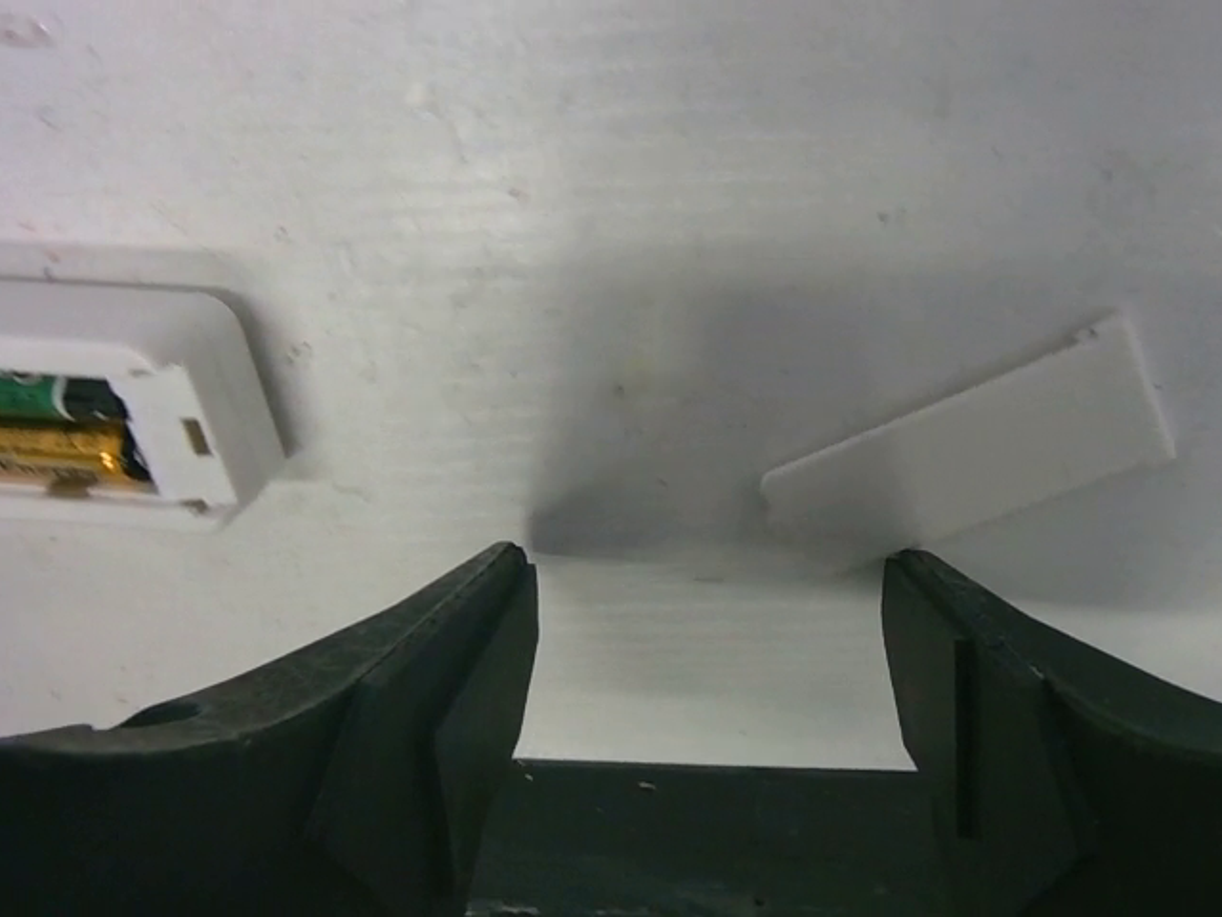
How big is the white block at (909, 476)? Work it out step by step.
Actual span ≈ 6.4 cm
Opposite edges: (776, 527), (1149, 386)
Span in pixels = √((1149 - 776)² + (527 - 386)²) = 399 px
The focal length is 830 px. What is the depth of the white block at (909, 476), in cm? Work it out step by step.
Depth = focal length · actual span / span in pixels = 830 · 6.4 / 399 = 13.3 cm
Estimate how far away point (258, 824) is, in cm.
6.1
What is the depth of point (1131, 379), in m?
0.12
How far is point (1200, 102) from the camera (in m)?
0.10
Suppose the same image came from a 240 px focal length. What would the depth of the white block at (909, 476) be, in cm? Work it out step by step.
Depth = focal length · actual span / span in pixels = 240 · 6.4 / 399 = 3.8 cm
